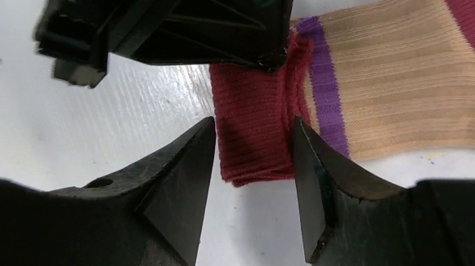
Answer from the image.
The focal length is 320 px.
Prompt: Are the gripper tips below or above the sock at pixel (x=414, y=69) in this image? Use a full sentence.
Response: The gripper tips appear below the sock at pixel (x=414, y=69) in the image.

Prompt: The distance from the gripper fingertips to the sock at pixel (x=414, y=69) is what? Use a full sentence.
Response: The sock at pixel (x=414, y=69) sits 8.4 cm from the gripper's fingertips.

